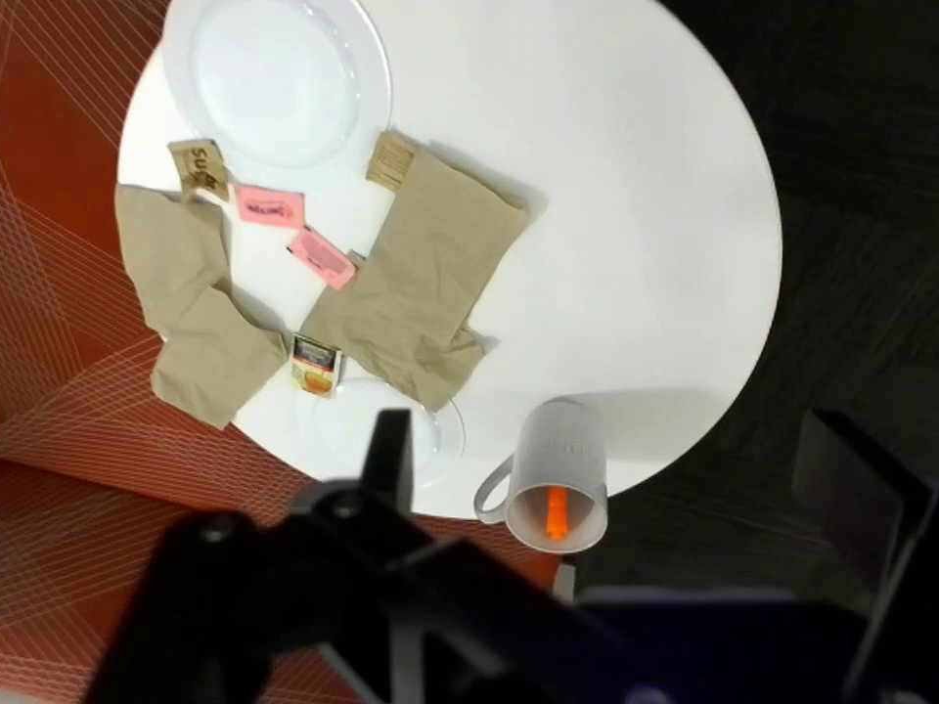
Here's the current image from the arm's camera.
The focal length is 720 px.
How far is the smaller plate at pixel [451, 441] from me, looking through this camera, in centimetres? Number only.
75.6

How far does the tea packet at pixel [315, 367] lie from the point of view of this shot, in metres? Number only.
0.721

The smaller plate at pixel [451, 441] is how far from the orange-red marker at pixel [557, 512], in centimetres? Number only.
14.7

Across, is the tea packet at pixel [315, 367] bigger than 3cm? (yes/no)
Yes

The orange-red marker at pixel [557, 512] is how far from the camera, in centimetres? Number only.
66.3

